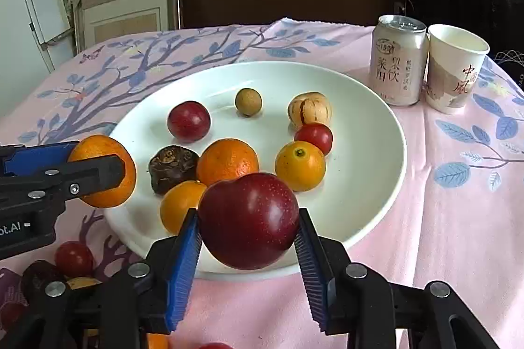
**Question:** If a reach ended at the yellow round fruit near 299,161 instead of the dark fruit near 188,121, which way must the arm go to fix it, right or left?
**Answer:** Left.

**Question:** Using clock directions with 12 straight ahead, is the paper cup nearer 9 o'clock or 3 o'clock for someone in front of the camera facing it?
**Answer:** 9 o'clock.

**Question:** Which direction, right or left as seen in the image, should the yellow round fruit near 299,161 be nudged to get it closer to the paper cup?
**Answer:** Right.

